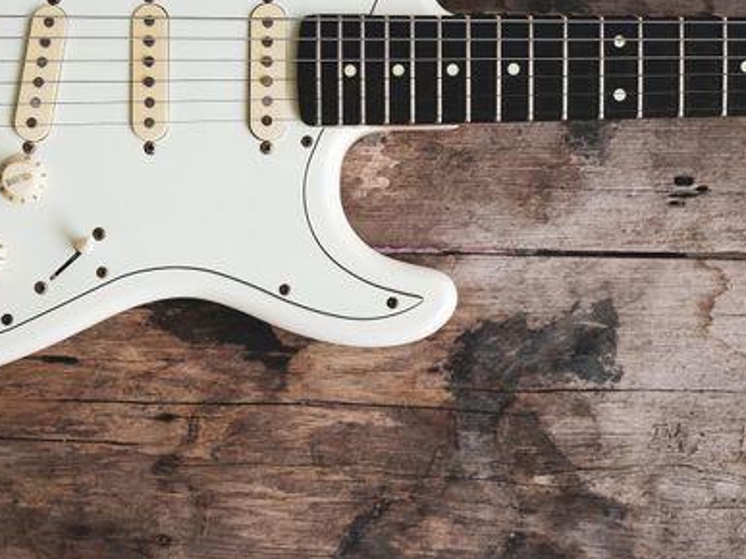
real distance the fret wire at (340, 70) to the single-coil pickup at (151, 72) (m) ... 0.097
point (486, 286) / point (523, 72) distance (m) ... 0.128
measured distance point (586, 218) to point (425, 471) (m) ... 0.166
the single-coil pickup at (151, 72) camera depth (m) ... 0.802
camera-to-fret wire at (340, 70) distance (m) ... 0.799
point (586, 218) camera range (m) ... 0.868
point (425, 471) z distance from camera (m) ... 0.866
